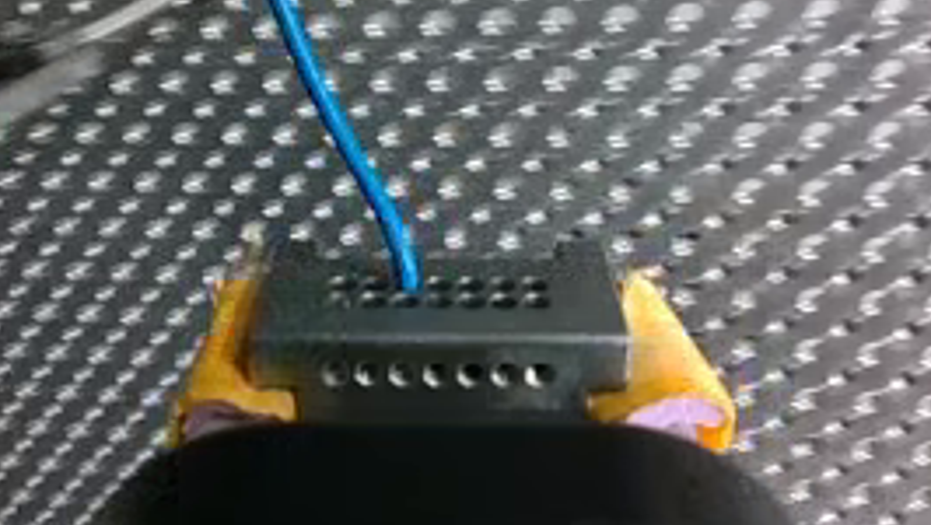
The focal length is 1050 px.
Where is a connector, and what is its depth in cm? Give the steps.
Location: (439, 341)
Edges: (250, 332), (624, 332)
Apparent size = 624 - 250 = 374 px
True size ≈ 4.3 cm
Distance from the camera = focal length * true size / apparent size = 1050 * 4.3 / 374 = 12.1 cm
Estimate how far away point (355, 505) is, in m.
0.083
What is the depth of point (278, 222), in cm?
39.7
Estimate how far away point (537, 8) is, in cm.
34.2
